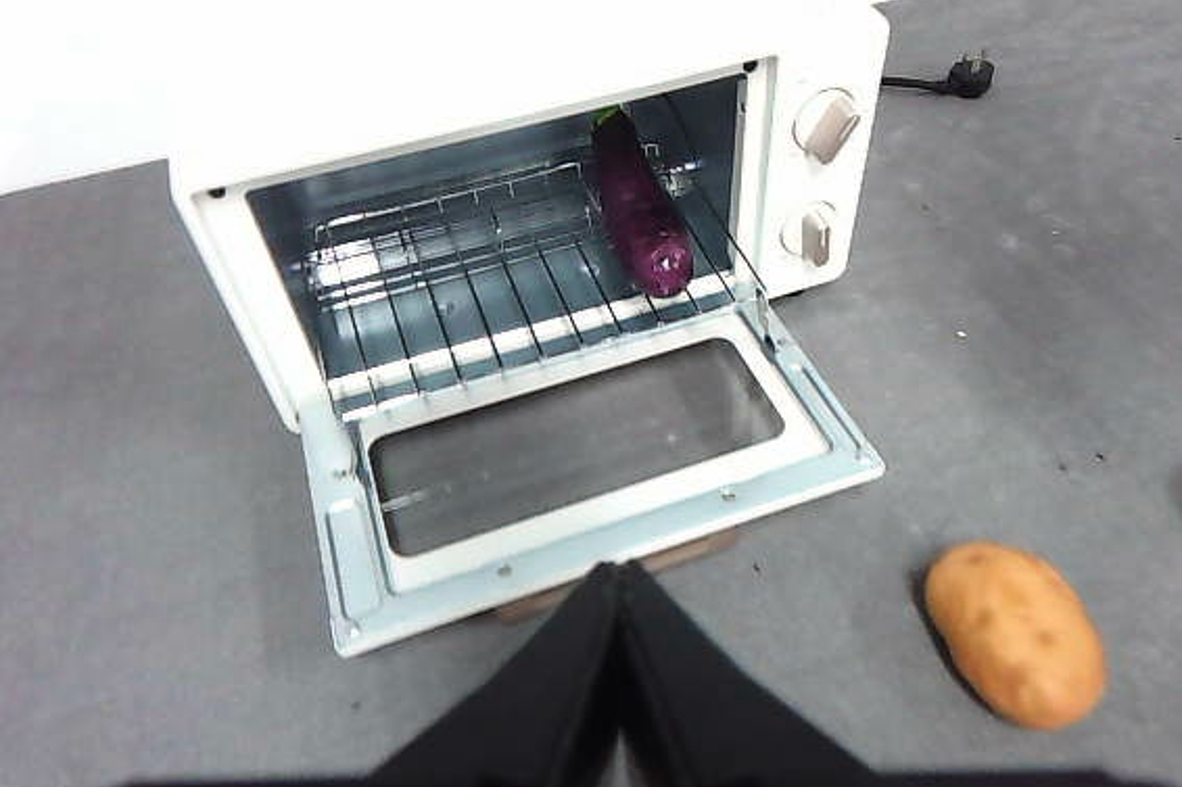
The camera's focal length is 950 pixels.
depth to the eggplant: 21 in
